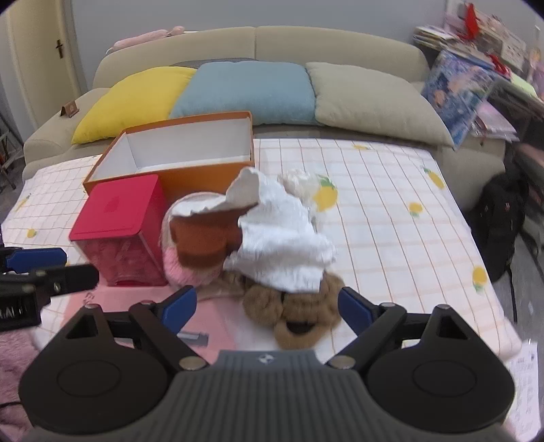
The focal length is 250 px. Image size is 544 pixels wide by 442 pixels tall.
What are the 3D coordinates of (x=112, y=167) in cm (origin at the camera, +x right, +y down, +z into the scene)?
(-30.7, -12.2, 42.6)

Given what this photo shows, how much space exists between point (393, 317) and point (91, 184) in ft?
1.387

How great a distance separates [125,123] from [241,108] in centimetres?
34.6

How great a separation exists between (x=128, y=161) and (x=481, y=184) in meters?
1.098

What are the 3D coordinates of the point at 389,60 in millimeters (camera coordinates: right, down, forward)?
(612, -861, 983)

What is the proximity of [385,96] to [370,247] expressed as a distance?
19.28 inches

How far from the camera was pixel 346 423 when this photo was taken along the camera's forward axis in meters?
0.036

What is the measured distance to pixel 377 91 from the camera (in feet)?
2.018

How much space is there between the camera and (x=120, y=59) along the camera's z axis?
992mm

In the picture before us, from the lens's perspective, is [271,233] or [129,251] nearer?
[271,233]

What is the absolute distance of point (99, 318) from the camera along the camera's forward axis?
71 millimetres

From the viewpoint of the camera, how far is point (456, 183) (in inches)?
27.14

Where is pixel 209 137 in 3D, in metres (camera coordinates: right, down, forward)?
(-0.125, -0.196, 0.508)

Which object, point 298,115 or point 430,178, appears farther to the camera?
point 298,115

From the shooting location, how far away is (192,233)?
259 mm

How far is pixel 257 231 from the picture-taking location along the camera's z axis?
242mm

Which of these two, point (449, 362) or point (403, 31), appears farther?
point (403, 31)

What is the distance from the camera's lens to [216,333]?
295mm

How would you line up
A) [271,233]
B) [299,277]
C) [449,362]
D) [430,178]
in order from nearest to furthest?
[449,362] → [271,233] → [299,277] → [430,178]

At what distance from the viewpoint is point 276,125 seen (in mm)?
659

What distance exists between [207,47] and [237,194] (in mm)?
1179

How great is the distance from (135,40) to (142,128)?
112.0 cm

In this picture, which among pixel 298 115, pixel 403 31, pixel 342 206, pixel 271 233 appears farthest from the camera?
pixel 403 31
